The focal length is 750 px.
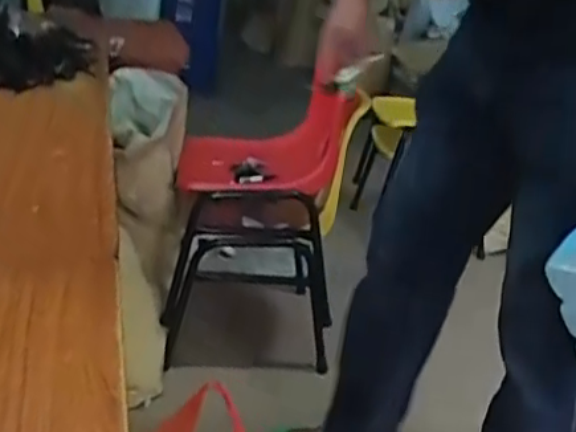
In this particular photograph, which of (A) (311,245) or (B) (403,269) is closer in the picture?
(B) (403,269)

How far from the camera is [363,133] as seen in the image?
2398 millimetres

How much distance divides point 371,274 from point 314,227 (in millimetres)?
310

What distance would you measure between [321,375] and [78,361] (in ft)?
3.461

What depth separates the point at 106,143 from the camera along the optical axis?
103.8 centimetres

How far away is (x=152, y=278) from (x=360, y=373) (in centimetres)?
49.8

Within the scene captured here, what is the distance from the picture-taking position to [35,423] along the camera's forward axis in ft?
1.606

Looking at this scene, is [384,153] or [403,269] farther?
[384,153]

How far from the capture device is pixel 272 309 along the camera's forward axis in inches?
76.51

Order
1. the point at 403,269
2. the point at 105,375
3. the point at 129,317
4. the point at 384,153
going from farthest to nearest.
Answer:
1. the point at 384,153
2. the point at 129,317
3. the point at 403,269
4. the point at 105,375

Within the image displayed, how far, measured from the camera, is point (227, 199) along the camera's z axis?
152.3 cm

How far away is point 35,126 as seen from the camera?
1073 mm

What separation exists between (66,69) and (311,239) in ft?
1.891

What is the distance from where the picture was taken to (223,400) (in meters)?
0.806

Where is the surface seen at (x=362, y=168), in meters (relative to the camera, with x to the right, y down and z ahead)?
(0.240, -0.152, 2.434)

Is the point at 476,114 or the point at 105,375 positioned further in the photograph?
the point at 476,114

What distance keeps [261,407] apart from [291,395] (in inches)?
2.95

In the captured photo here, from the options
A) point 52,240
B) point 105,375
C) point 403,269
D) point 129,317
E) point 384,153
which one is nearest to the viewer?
point 105,375

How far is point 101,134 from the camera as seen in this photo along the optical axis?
3.498 ft

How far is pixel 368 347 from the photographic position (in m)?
1.344

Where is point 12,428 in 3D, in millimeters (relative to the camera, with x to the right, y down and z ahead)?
(-176, 136, 481)

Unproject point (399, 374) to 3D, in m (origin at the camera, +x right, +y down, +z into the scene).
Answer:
(0.206, 0.292, 1.389)

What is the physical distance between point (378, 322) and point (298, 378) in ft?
1.010
